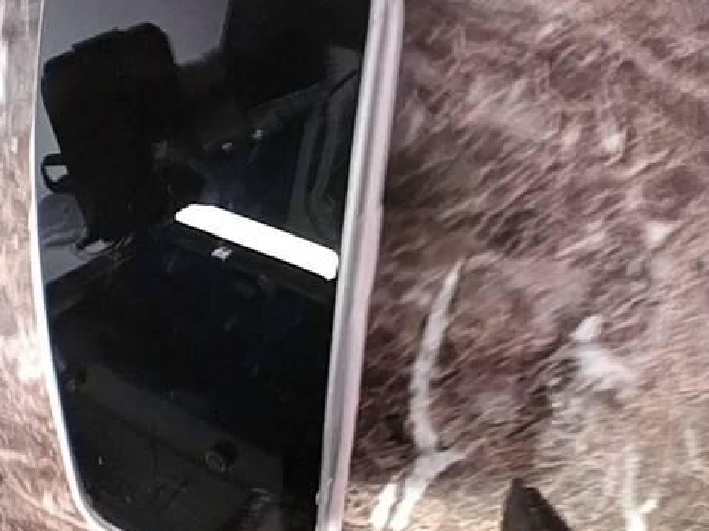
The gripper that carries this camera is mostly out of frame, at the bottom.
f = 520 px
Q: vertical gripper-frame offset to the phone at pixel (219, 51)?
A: up 8.2 centimeters
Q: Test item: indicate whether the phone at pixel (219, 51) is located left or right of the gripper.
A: left
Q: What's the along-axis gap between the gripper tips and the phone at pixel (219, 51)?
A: 3.3 centimeters
